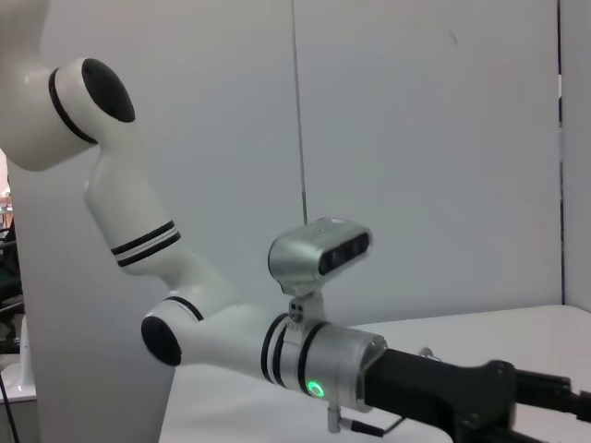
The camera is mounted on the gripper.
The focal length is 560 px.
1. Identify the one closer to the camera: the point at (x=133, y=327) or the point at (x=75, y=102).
point at (x=75, y=102)
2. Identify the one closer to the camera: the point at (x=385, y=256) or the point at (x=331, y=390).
point at (x=331, y=390)
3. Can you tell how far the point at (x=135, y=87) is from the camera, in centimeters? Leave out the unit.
77
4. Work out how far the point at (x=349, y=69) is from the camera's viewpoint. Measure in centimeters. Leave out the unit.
81
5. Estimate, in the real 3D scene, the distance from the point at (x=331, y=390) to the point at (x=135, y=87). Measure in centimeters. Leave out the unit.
53
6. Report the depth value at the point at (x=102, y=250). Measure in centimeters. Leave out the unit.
79
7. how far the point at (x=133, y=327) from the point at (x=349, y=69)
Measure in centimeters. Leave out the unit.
48
